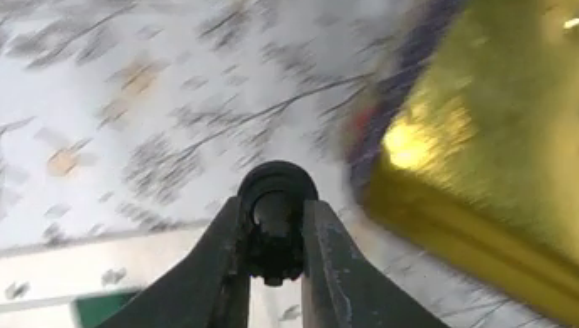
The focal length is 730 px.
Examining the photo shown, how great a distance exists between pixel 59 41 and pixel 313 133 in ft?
0.309

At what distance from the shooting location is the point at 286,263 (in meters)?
0.148

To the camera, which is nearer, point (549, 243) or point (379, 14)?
point (379, 14)

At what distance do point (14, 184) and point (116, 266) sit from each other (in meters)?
0.048

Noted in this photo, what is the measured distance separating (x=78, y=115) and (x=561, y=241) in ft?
0.592

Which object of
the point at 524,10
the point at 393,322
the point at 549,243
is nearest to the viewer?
the point at 393,322

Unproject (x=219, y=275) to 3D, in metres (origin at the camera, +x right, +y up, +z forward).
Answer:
(-0.010, -0.015, 0.101)

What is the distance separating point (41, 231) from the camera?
269mm

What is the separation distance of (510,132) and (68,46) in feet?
0.518

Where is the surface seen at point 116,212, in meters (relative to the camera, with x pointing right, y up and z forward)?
(-0.063, -0.018, 0.267)

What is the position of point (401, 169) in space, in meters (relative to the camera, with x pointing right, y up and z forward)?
(0.040, -0.002, 0.259)

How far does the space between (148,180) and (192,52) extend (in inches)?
1.94

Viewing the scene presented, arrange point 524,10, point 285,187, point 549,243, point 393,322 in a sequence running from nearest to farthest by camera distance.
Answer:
point 393,322 < point 285,187 < point 524,10 < point 549,243

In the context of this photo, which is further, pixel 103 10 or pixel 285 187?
pixel 103 10

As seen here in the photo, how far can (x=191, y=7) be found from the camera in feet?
0.810

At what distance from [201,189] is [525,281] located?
0.399 feet

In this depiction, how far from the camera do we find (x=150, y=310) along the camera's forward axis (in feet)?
0.291

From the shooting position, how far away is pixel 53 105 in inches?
10.07

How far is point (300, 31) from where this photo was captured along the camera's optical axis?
0.818ft

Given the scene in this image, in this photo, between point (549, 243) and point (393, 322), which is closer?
point (393, 322)

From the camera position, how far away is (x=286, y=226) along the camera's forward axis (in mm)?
148

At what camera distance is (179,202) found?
26.6cm

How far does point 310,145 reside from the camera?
0.854ft
